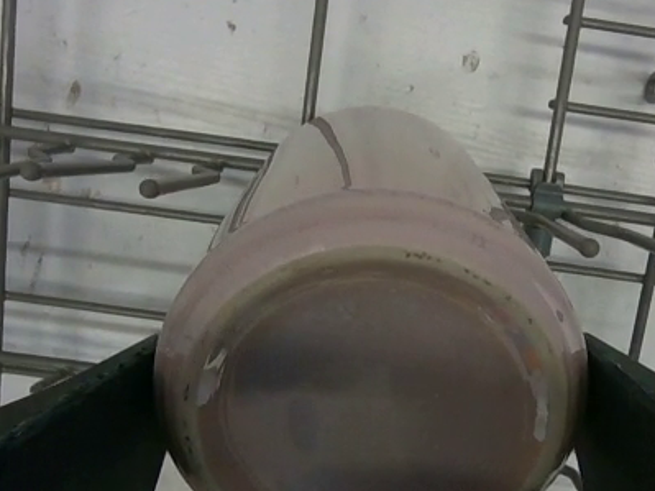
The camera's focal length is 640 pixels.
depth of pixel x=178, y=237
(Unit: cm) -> 27.9 cm
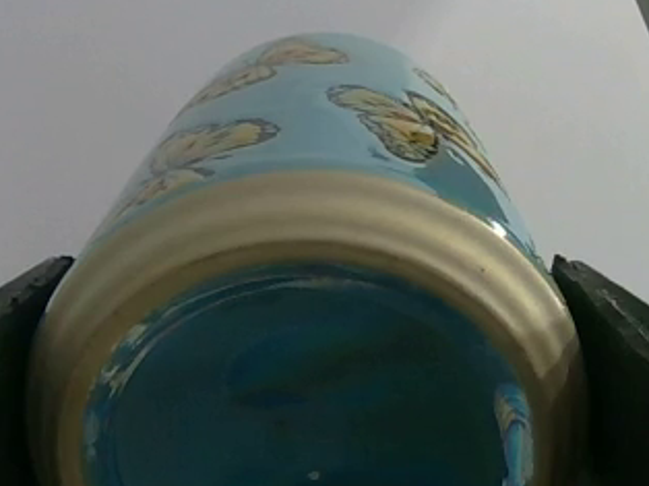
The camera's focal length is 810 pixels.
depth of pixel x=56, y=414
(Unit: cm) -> 11.2 cm
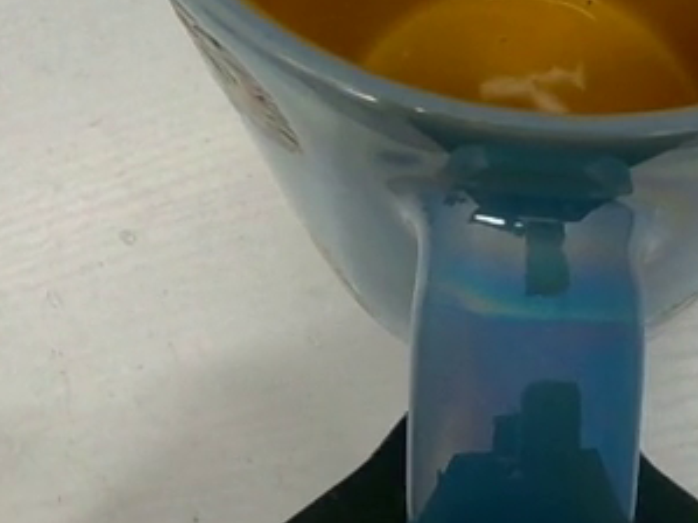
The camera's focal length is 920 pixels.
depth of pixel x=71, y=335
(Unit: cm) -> 22.8 cm
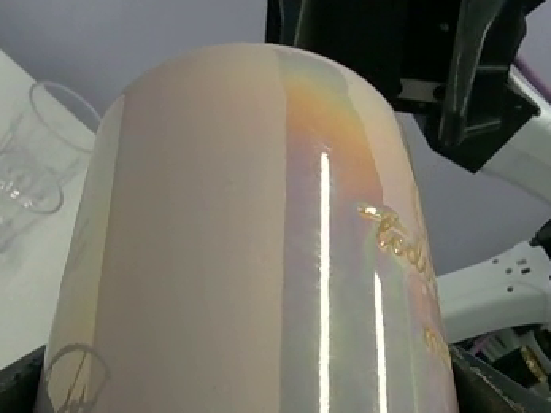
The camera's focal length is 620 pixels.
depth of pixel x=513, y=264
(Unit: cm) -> 53.5 cm
